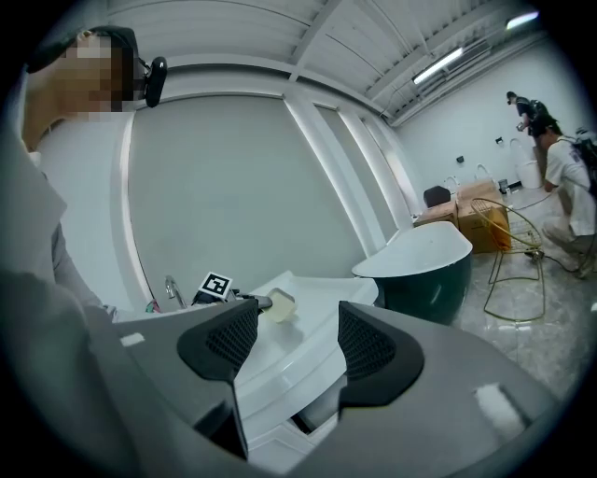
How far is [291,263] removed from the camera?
3.081 ft

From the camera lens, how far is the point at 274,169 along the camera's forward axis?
1.032 meters

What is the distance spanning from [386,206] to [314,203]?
1.193m

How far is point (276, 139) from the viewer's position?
1.110 meters

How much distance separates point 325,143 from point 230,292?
138.1 cm

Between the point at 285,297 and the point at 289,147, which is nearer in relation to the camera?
the point at 285,297

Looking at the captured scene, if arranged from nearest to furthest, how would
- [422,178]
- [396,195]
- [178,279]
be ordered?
[178,279] → [396,195] → [422,178]

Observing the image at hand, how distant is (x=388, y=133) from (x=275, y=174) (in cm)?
296.7

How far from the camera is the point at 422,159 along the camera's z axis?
2582 mm

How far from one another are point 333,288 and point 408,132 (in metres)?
4.404

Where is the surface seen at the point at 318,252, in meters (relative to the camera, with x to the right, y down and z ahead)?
(0.144, 0.139, 1.063)

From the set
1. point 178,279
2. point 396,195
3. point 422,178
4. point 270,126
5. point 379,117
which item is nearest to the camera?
point 178,279

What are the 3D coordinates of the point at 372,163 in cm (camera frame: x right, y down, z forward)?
(103.9, -100.4, 175.5)

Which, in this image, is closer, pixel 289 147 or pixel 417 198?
pixel 289 147

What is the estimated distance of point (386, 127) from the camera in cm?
244.5

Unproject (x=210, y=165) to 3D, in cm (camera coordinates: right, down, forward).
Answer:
(-59.7, -45.9, 79.5)

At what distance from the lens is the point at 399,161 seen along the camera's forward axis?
2065 millimetres

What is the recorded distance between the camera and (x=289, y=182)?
1073 millimetres

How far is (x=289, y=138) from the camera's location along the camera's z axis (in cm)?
118.8

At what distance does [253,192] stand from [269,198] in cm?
11.6

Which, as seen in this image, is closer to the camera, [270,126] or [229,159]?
[229,159]

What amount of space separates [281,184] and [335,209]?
1.764 feet

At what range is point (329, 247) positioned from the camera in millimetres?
1128
